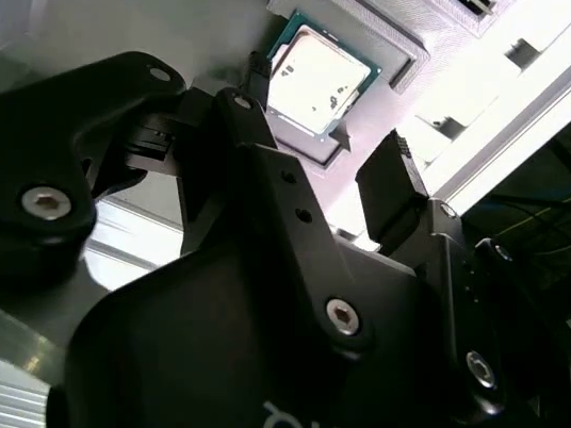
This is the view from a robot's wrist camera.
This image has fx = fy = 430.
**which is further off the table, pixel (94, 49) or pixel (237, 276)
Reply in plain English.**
It's pixel (237, 276).

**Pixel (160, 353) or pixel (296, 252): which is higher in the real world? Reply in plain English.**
Pixel (160, 353) is higher.

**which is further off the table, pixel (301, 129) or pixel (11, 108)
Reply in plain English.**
It's pixel (11, 108).

